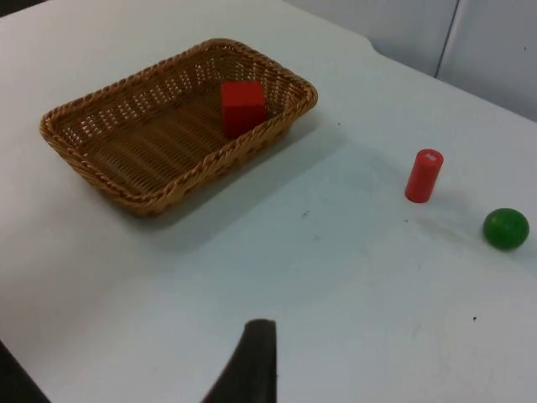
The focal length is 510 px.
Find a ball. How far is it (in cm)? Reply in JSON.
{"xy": [505, 229], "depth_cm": 52.7}
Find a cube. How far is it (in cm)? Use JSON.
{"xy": [244, 106], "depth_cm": 60.2}
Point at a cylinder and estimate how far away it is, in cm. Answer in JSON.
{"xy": [424, 175], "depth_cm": 56.2}
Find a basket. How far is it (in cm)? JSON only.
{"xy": [227, 160], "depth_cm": 56.3}
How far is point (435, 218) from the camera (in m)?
0.577
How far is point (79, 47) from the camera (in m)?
0.797
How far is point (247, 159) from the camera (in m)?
0.626
